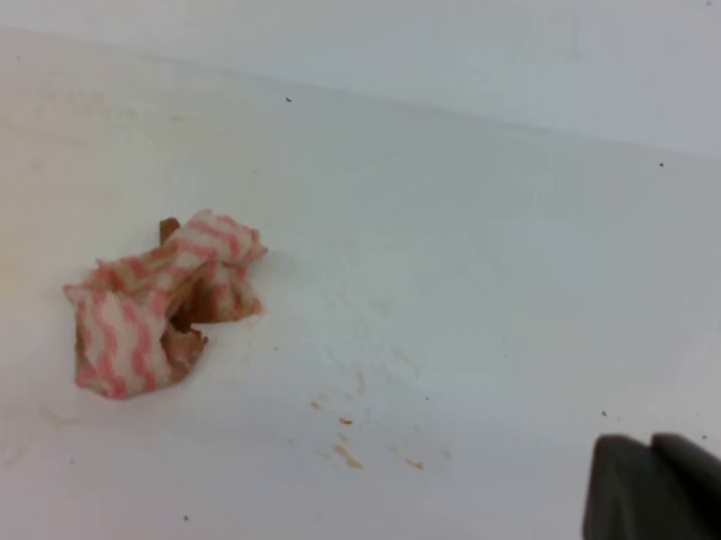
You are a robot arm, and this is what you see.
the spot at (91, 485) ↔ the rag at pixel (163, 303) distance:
0.079 m
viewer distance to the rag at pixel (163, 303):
0.314 m
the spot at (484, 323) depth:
0.396 m
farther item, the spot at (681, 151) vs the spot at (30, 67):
the spot at (681, 151)
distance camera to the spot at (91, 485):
0.276 m
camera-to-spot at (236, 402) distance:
0.320 m
